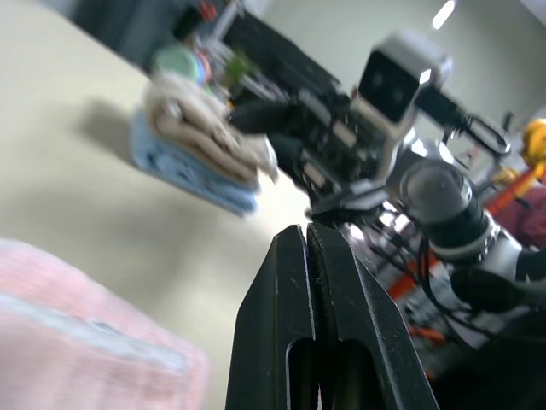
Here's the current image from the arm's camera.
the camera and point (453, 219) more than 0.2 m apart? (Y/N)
Y.
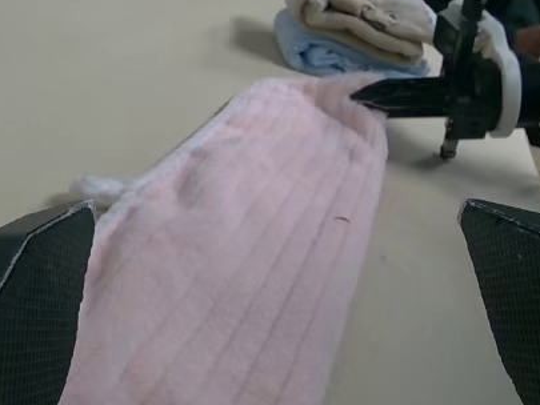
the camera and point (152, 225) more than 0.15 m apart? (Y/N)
Y.
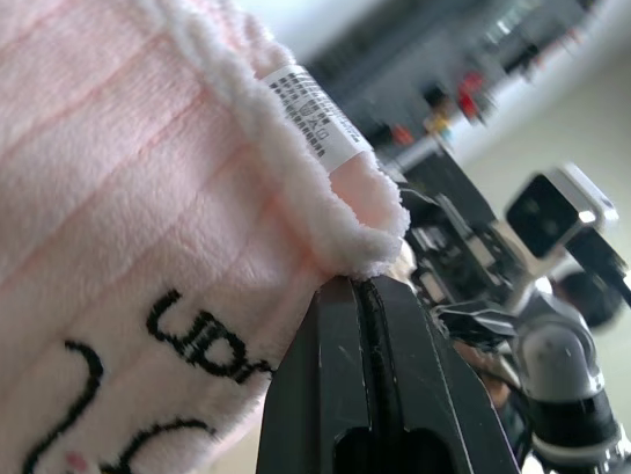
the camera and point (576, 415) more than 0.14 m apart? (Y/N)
Y.
